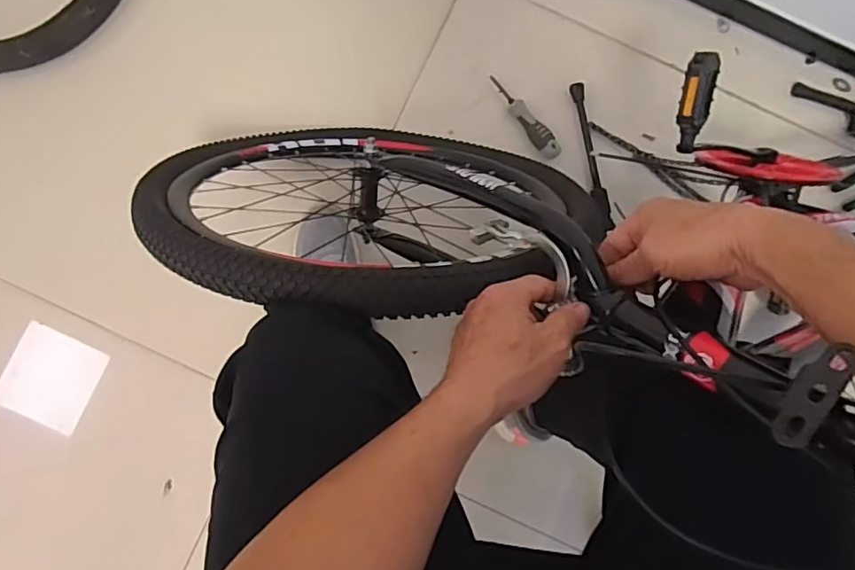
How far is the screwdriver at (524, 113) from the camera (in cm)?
91.9
